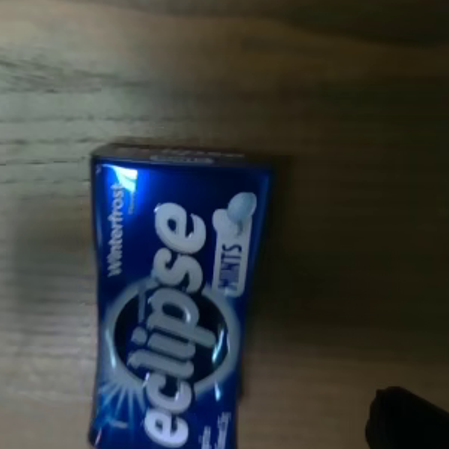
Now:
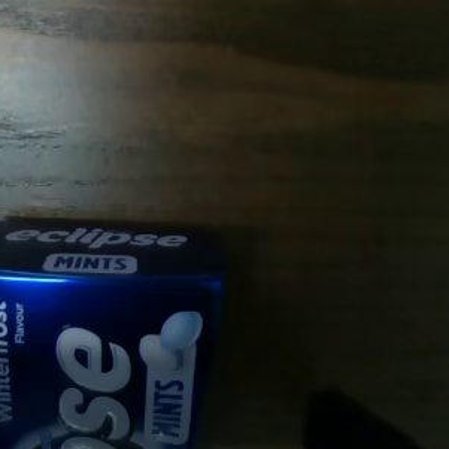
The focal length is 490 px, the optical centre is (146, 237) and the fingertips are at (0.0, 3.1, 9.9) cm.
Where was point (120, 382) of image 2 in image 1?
[198, 245]
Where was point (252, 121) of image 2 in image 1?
[294, 75]
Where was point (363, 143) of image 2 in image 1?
[377, 92]
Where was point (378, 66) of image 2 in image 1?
[387, 35]
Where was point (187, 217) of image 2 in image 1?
[243, 145]
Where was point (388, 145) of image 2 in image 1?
[396, 93]
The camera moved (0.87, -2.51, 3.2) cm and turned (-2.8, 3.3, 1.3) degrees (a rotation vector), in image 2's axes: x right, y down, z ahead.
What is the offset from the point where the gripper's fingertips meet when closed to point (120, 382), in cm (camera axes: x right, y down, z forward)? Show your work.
Match in image 1: (198, 245)
Lens distortion: small
With the camera's turn undone = (198, 245) rotated by (2.8, -3.3, -1.3) degrees = (170, 220)
Disparity in y = 220 - 382 = -162 px
Pixels from centre = 220 - 237 = -17 px
Depth = (focal length * move down - pixels from centre * move ahead) / disparity = (490 * (-2.51) - (-17) * 3.2) / (-162) = (-1229.9 - (-54.4)) / (-162) = -1175.5 / (-162) = 7.3 cm
Right of the camera = (x - centre x) * depth / focal length = (120 - 146) * 7.3 / 490 = -0.4 cm
Down from the camera = (y - centre y) * depth / focal length = (382 - 237) * 7.3 / 490 = 2.2 cm
Offset = (right, down, depth) - fingertips = (-0.4, 2.2, 7.3) - (0.0, 3.1, 9.9) = (-0.4, -0.9, -2.6) cm
Would closing now pinch that exact spot? no
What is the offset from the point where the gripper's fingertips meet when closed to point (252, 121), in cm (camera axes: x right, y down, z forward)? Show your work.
Match in image 1: (294, 75)
Lens distortion: small
With the camera's turn undone = (294, 75) rotated by (2.8, -3.3, -1.3) degrees = (262, 48)
Disparity in y = 48 - 121 = -73 px
Pixels from centre = 48 - 237 = -189 px
Depth = (focal length * move down - pixels from centre * move ahead) / disparity = (490 * (-2.51) - (-189) * 3.2) / (-73) = (-1229.9 - (-604.8)) / (-73) = -625.1 / (-73) = 8.6 cm
Right of the camera = (x - centre x) * depth / focal length = (252 - 146) * 8.6 / 490 = 1.9 cm
Down from the camera = (y - centre y) * depth / focal length = (121 - 237) * 8.6 / 490 = -2.0 cm
Offset = (right, down, depth) - fingertips = (1.9, -2.0, 8.6) - (0.0, 3.1, 9.9) = (1.9, -5.1, -1.3) cm
Would closing now pinch that exact spot? no
